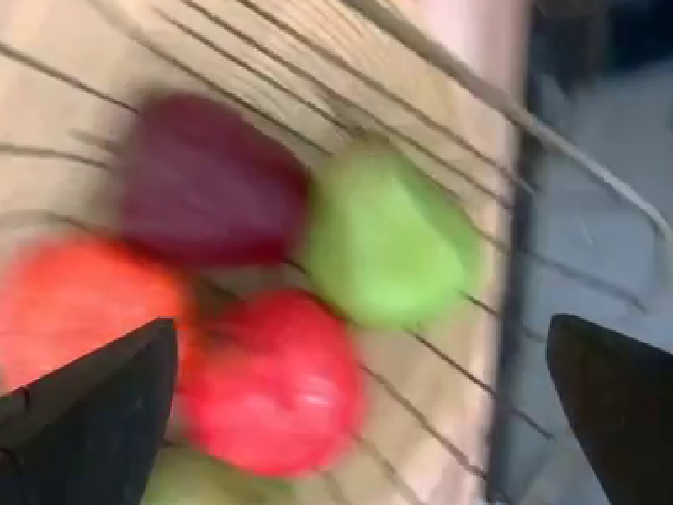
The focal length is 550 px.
My fingers reach the dark red apple near x=212, y=184 once I move 48 mm to the left, 8 mm up and 104 mm forward.
Looking through the camera, the green pear near x=389, y=246 is about 212 mm away.
Taken left-right from the claw, the green pear near x=389, y=246 is located 19 mm to the right.
